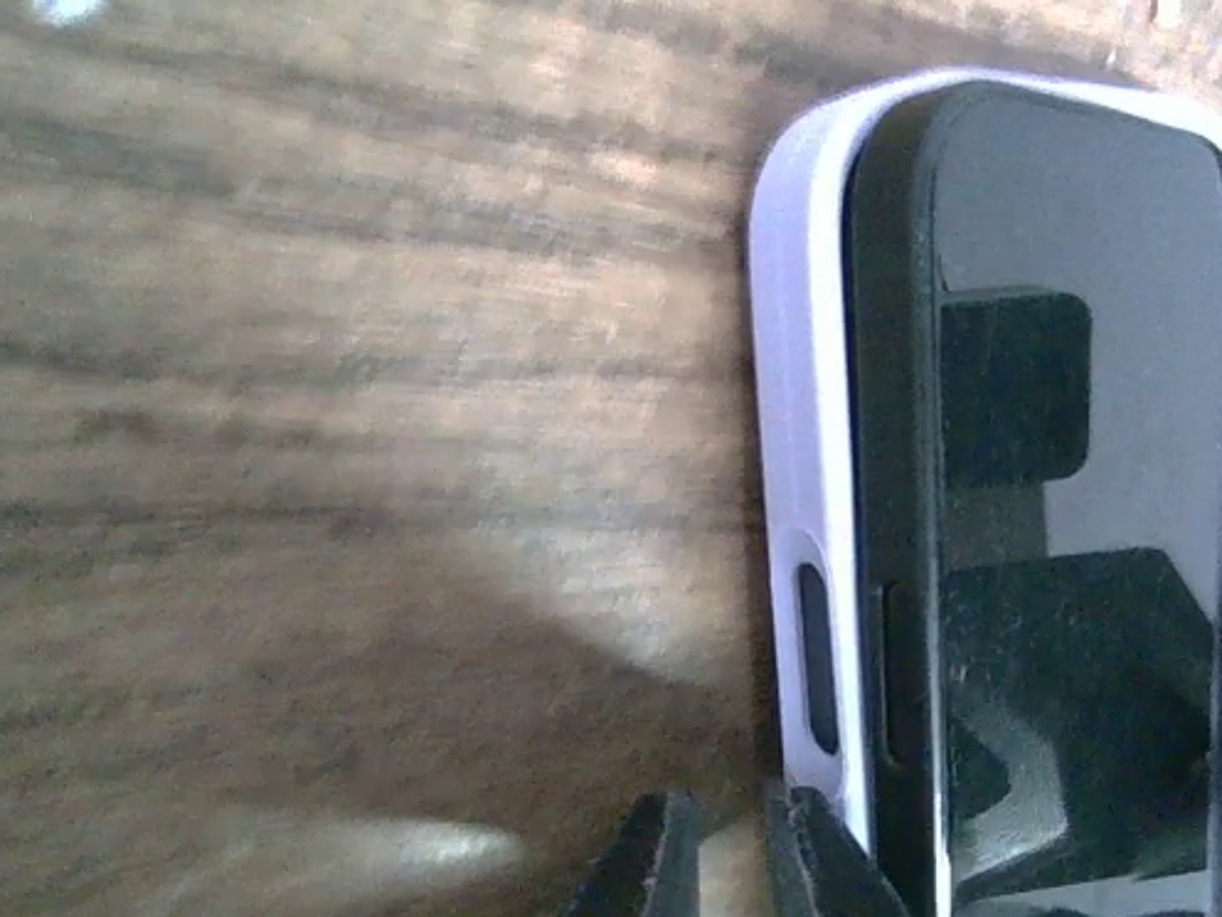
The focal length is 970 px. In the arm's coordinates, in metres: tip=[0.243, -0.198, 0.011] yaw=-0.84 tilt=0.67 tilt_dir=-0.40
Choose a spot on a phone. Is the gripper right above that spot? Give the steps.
Phone: pixel (1006, 264)
Going straight down, the gripper lands at: (698, 825)
Error right in the image ~ 0.025 m
Error up in the image ~ 0.056 m
Image right, in the arm's axes = (cos(yaw), sin(yaw)) = (cos(-0.84), sin(-0.84)) = (0.667, -0.745)
Image up, in the arm's axes = (-sin(yaw), cos(yaw)) = (0.745, 0.667)
Move = error right * image right + error up * image up = 0.025 * (0.667, -0.745) + 0.056 * (0.745, 0.667) = (0.058, 0.019) m
Goal = tip + move = (0.243, -0.198) + (0.058, 0.019) = (0.301, -0.179) m
Distance to move = sqrt(0.058**2 + 0.019**2) = 0.061 m
Lined up (within 0.02 m)? 0.061 >= 0.02, so no
